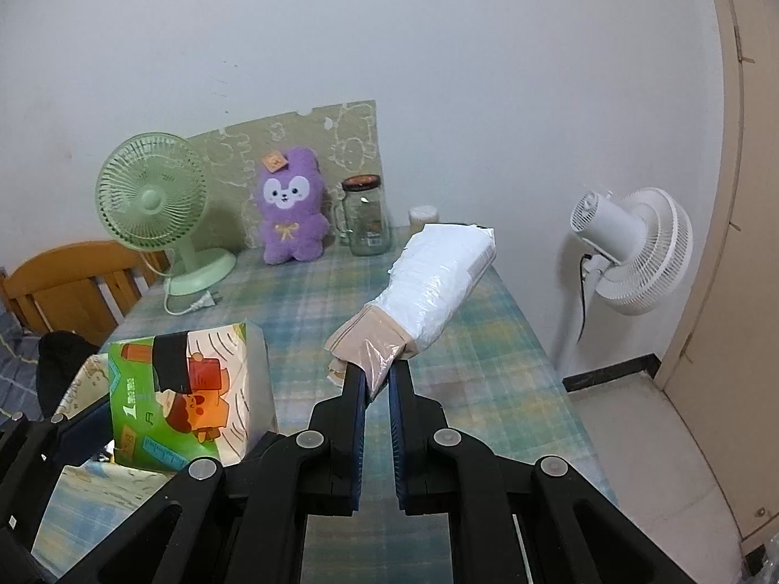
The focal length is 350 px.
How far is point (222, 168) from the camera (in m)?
0.660
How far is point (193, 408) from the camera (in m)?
0.103
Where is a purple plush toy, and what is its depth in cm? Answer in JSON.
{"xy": [292, 208], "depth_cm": 61.7}
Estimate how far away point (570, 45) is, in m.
0.522
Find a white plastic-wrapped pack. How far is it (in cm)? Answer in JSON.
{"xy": [434, 280], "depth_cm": 13.6}
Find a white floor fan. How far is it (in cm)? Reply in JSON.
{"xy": [635, 247], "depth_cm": 54.9}
